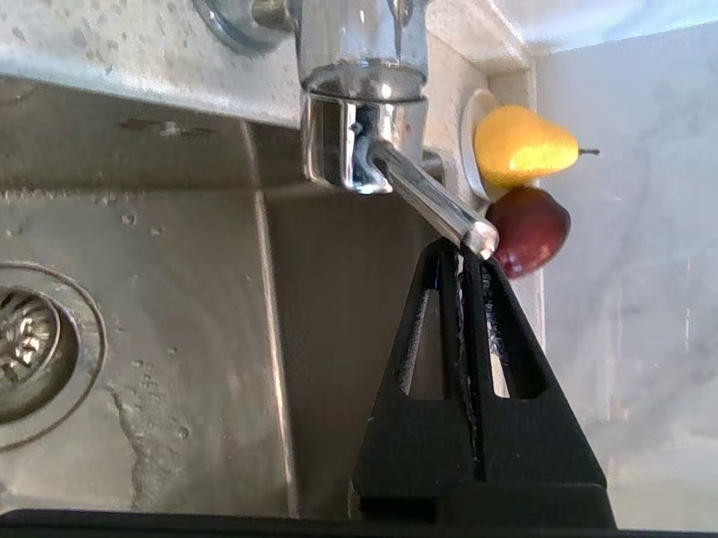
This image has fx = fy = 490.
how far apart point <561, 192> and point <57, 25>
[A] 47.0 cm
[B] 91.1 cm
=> [A]
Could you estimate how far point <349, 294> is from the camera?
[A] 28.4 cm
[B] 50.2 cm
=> [B]
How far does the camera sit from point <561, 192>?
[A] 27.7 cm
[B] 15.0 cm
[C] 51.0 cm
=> [C]
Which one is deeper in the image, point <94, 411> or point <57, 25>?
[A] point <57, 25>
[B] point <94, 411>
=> [B]
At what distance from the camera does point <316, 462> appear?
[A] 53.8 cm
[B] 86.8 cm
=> [A]
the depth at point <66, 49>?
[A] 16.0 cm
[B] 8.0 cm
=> [A]
